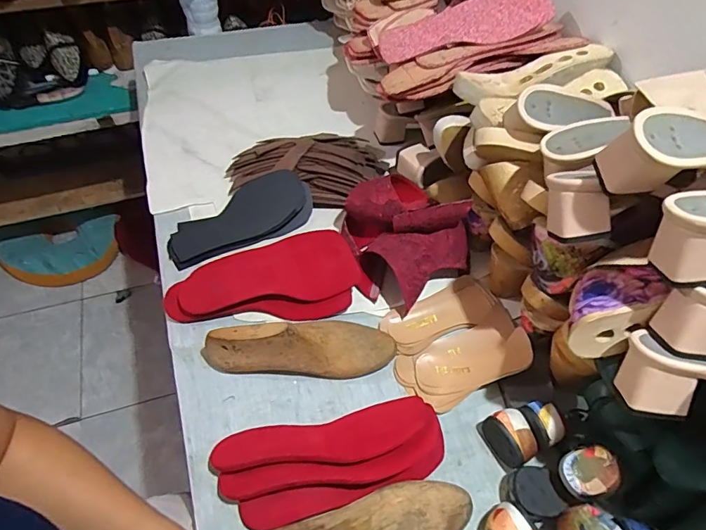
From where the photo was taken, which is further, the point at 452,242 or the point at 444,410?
the point at 452,242

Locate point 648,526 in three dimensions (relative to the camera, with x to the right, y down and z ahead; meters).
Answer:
(0.306, 0.271, 0.469)

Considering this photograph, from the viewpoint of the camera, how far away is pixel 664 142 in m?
0.368

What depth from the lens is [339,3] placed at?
40.56 inches

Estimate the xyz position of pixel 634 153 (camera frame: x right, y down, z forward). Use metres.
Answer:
(0.232, -0.092, 0.375)

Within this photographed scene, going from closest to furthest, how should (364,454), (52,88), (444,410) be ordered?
1. (364,454)
2. (444,410)
3. (52,88)

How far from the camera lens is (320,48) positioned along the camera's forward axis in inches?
41.31

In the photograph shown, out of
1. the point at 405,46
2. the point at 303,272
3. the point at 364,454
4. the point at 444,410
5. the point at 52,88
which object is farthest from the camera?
the point at 52,88

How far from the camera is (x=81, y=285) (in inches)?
61.84

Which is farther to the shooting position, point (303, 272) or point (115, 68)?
point (115, 68)

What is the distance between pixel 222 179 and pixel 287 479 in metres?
0.508

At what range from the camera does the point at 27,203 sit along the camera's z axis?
4.802 feet

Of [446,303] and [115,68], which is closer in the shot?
[446,303]

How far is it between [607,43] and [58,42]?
1.238 meters

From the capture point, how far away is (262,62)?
1002mm

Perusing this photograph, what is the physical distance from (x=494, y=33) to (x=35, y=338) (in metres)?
1.591

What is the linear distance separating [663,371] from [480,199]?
0.336m

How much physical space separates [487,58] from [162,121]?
1.900 feet

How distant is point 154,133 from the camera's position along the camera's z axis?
838mm

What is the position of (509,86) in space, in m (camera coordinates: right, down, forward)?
(0.231, -0.263, 0.672)

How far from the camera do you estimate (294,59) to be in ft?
3.359

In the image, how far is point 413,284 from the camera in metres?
0.613

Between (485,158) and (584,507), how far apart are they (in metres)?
0.415
